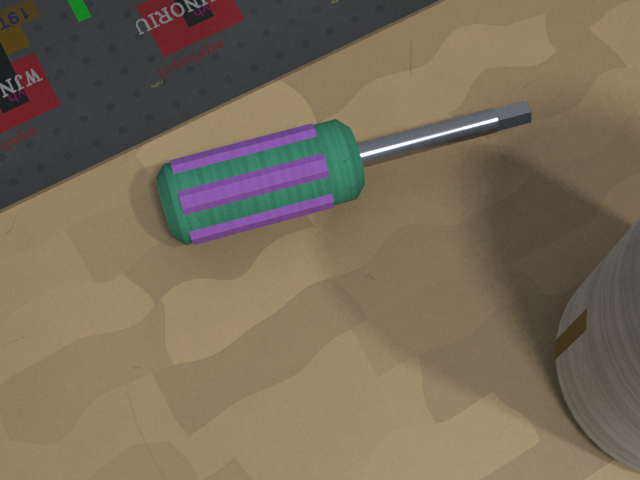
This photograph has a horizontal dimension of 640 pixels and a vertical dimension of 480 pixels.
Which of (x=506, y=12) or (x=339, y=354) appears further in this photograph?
(x=506, y=12)

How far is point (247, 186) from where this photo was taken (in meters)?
0.266

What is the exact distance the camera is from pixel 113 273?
283 millimetres

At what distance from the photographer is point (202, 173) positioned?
26.7cm

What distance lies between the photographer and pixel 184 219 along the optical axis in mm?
266

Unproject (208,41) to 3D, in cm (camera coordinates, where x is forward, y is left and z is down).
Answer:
(128.4, 14.1, -25.0)

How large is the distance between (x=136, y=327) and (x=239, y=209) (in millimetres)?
44

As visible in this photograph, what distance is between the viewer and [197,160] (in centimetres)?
26.9

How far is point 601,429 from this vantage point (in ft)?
0.823

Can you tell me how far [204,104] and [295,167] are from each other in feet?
3.310

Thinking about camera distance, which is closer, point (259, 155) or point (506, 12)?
point (259, 155)

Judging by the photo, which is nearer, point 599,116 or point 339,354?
point 339,354

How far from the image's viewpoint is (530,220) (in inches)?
11.35

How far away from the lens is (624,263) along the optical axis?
0.695 ft

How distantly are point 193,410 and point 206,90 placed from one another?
3.356ft

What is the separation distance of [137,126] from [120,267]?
3.240 feet

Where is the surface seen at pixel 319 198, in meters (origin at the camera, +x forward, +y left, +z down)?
(0.272, 0.000, -0.011)

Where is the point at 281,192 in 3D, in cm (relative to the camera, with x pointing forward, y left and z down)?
(26.9, 1.0, -1.3)

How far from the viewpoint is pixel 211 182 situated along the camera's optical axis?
0.874 ft

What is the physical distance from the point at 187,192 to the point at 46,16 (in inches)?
43.73

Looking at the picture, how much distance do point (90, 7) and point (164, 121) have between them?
7.48 inches
